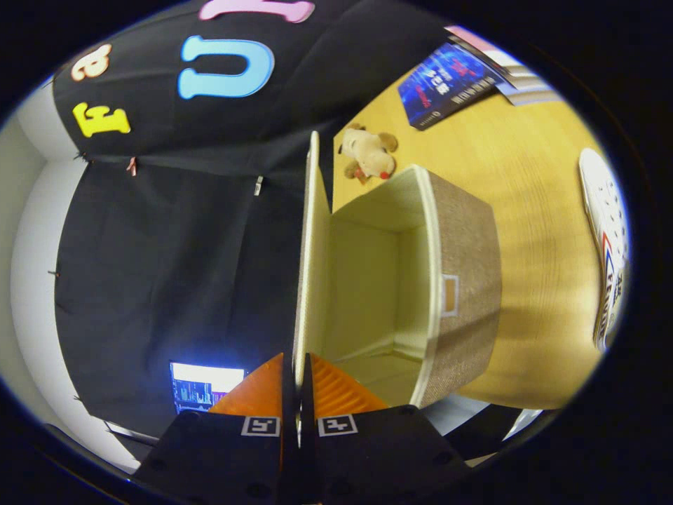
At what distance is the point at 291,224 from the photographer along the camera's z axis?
3.697 feet

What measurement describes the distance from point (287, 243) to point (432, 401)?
1023 mm

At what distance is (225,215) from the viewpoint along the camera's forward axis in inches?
39.80

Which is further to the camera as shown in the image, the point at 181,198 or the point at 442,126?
the point at 181,198

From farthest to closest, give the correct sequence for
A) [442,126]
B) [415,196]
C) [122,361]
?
[122,361], [442,126], [415,196]

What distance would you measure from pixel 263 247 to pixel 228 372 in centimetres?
68.9

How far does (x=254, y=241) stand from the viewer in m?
1.053

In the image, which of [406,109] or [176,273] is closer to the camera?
[406,109]

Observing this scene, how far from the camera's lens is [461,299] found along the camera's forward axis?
0.646 ft

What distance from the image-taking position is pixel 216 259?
973 mm

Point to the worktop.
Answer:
(538,210)

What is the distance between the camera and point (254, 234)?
105.8 cm

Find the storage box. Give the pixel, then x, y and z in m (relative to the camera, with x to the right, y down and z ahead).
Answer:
[464,280], at (0.129, 0.030, 0.203)

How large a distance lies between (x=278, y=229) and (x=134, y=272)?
30.44 inches

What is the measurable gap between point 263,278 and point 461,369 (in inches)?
38.65

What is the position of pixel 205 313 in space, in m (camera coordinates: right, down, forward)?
(-0.604, 0.326, 0.911)

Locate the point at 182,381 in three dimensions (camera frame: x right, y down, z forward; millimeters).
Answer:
(-638, 644, 676)

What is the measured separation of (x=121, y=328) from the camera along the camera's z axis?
68.9 centimetres

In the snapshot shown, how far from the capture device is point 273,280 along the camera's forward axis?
1059 millimetres
